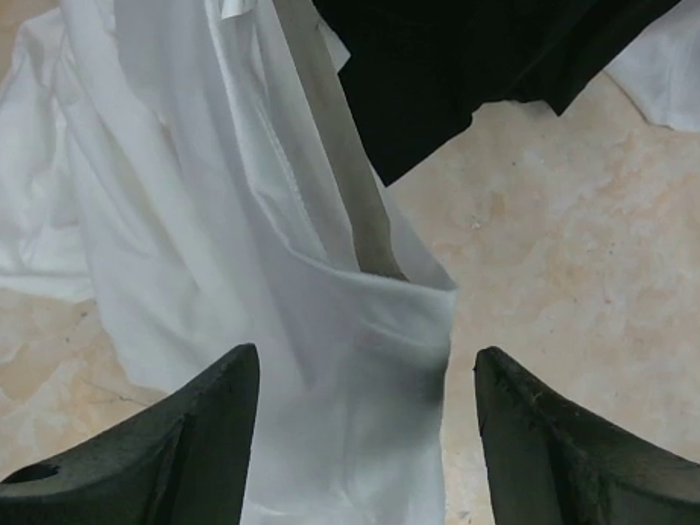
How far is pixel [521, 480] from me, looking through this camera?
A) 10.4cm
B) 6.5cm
A)
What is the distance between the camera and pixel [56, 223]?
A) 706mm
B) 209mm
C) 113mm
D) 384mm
D)
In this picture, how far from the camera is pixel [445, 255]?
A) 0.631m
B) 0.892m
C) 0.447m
C)
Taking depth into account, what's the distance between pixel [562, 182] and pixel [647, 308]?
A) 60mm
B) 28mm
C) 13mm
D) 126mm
D)
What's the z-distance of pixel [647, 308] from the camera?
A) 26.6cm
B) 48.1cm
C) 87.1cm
B)
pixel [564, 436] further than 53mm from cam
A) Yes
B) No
A)
